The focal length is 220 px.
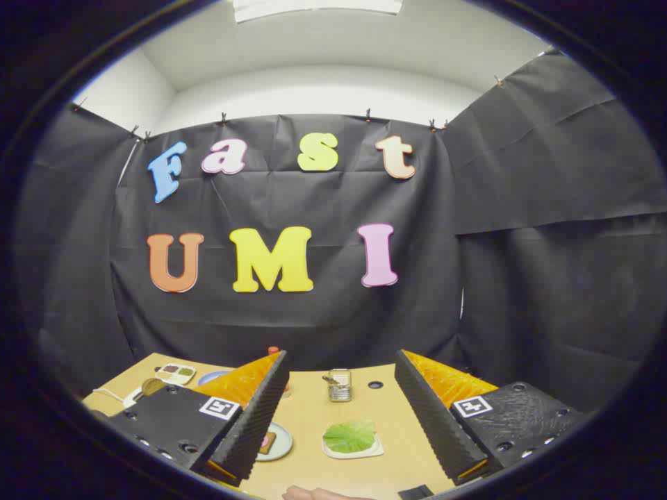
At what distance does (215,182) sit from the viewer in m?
0.921

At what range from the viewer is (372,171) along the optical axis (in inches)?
39.39

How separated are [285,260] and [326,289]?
0.224 m

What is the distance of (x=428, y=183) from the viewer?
97.9cm

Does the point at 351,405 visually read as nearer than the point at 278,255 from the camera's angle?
Yes

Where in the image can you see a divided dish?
[175,373]

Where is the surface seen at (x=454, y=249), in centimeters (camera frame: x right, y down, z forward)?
(55.9, -0.4, 92.9)

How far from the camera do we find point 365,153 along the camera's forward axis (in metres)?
1.009

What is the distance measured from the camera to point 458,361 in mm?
838

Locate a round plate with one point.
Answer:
(278, 442)

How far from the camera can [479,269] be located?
2.666ft

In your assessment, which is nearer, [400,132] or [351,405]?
[351,405]

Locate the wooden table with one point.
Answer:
[380,410]

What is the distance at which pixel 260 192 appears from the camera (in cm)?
94.2

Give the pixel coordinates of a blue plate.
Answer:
[210,376]

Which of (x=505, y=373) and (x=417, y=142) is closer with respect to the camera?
(x=505, y=373)

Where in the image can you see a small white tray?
(373,452)

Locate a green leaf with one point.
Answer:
(349,435)

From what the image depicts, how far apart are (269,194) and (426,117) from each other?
1.054 metres

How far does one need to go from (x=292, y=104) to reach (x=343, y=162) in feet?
1.783

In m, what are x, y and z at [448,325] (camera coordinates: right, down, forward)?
(0.538, 0.407, 0.898)

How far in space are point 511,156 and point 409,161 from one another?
0.531 meters

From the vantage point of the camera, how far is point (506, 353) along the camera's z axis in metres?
0.579
